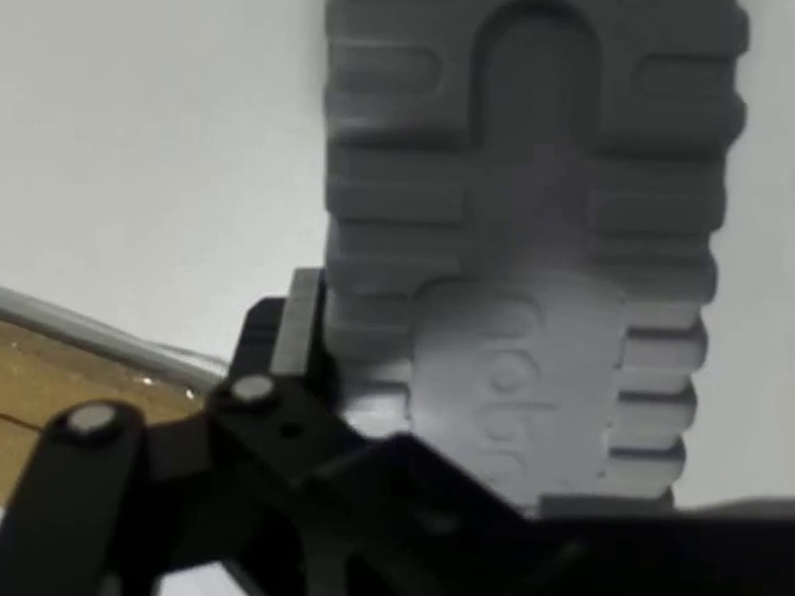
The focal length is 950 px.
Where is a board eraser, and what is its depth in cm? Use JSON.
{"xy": [539, 25], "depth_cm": 12.3}
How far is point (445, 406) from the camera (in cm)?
13.4
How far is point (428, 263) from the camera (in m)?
0.127
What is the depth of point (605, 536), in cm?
8.7
